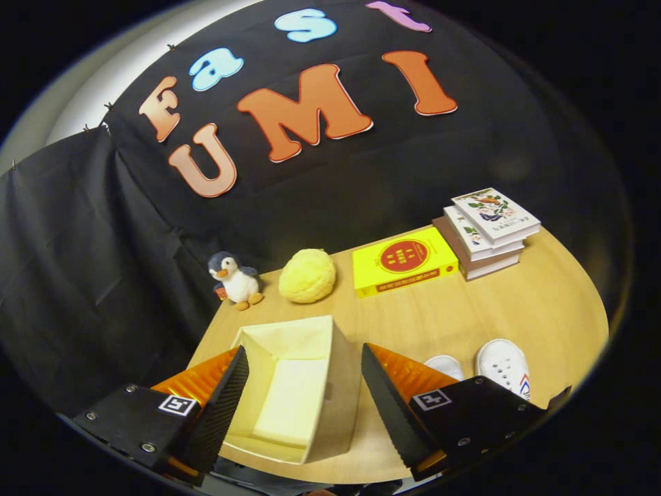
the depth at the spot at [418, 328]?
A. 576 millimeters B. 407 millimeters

B

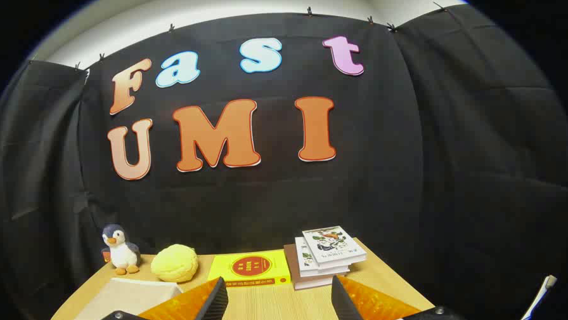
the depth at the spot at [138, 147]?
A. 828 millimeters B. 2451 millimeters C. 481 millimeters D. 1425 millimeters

A

